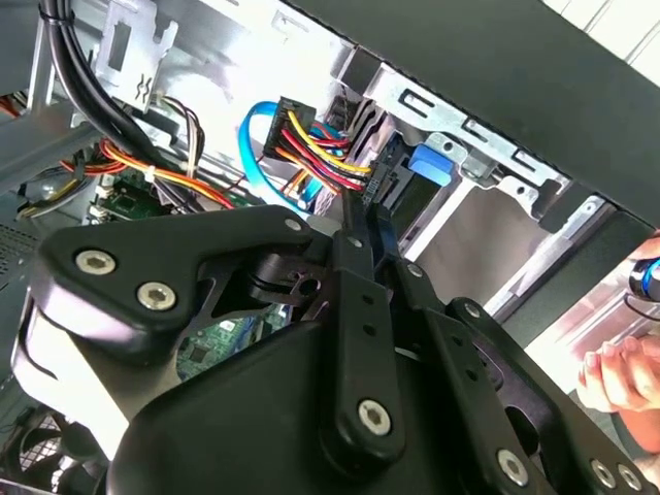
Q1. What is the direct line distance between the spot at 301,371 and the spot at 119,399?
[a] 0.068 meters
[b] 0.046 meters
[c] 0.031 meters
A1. c

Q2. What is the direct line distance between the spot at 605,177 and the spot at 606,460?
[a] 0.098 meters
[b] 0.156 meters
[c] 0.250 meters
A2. a

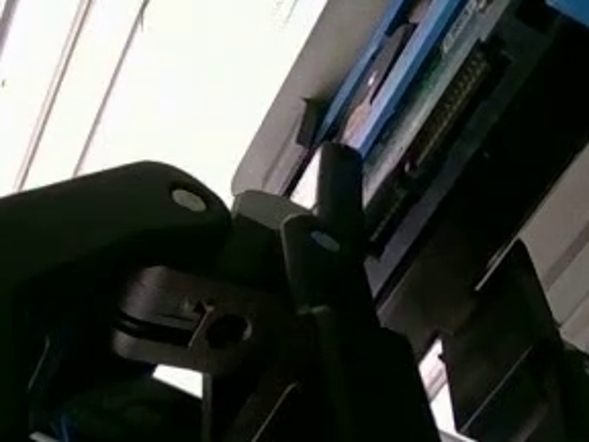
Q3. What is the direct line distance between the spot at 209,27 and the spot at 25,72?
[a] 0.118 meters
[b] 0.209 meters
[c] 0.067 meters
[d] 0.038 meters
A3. c

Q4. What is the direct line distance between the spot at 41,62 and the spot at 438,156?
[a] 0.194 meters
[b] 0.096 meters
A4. a

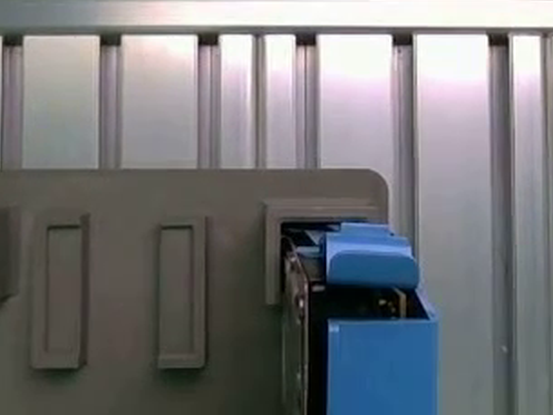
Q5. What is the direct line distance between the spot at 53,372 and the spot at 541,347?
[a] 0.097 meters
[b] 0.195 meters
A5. b

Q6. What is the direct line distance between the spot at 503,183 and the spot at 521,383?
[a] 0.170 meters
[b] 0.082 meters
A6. b

